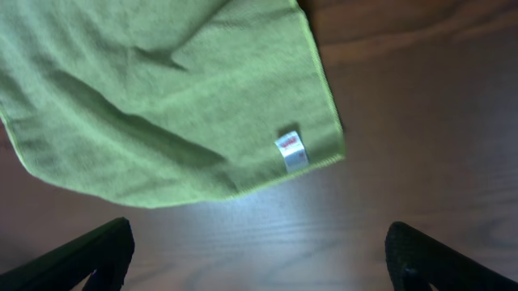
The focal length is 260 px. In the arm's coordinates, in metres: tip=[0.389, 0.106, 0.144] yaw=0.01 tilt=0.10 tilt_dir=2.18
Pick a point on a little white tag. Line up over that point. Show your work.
Little white tag: pixel (290, 145)
Spot straight below the gripper: (267, 125)
Error right in the image ≈ 0.022 m
Error up in the image ≈ -0.018 m
Image right, in the arm's axes = (cos(yaw), sin(yaw)) = (cos(0.01), sin(0.01)) = (1.000, 0.010)
Image up, in the arm's axes = (-sin(yaw), cos(yaw)) = (-0.010, 1.000)
Move = error right * image right + error up * image up = 0.022 * (1.000, 0.010) + (-0.018) * (-0.010, 1.000) = (0.022, -0.018) m
New position = tip + move = (0.389, 0.106) + (0.022, -0.018) = (0.411, 0.088) m
Distance to move = sqrt(0.022^2 + (-0.018)^2) = 0.028 m
Lined up already (within 0.02 m)? 0.028 >= 0.02, so no
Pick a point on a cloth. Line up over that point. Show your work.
Cloth: pixel (157, 88)
Spot straight below the gripper: (267, 125)
Error right in the image ≈ -0.098 m
Error up in the image ≈ 0.032 m
Image right, in the arm's axes = (cos(yaw), sin(yaw)) = (cos(0.01), sin(0.01)) = (1.000, 0.010)
Image up, in the arm's axes = (-sin(yaw), cos(yaw)) = (-0.010, 1.000)
Move = error right * image right + error up * image up = -0.098 * (1.000, 0.010) + 0.032 * (-0.010, 1.000) = (-0.098, 0.031) m
New position = tip + move = (0.389, 0.106) + (-0.098, 0.031) = (0.291, 0.137) m
Distance to move = sqrt((-0.098)^2 + 0.031^2) = 0.103 m
Lined up already (within 0.02 m)? 0.103 >= 0.02, so no
